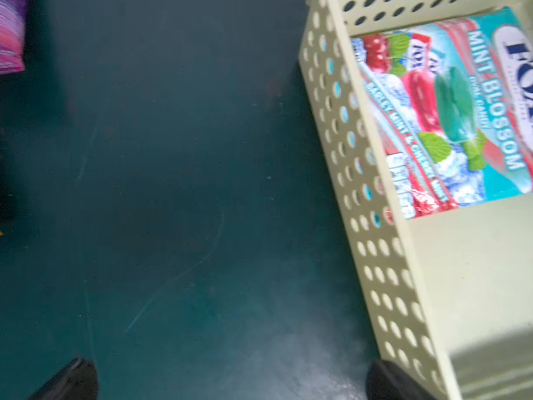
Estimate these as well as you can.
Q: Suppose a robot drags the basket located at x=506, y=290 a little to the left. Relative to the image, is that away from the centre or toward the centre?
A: toward the centre
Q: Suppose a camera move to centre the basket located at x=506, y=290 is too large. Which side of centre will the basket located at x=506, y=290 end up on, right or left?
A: left
